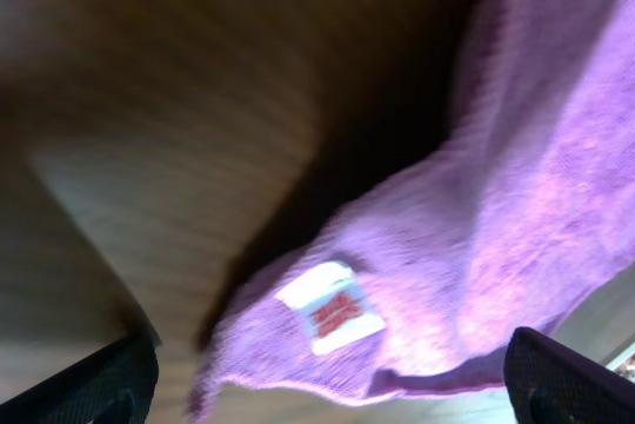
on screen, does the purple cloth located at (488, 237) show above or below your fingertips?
above
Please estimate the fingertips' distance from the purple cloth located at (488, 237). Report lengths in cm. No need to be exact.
9 centimeters
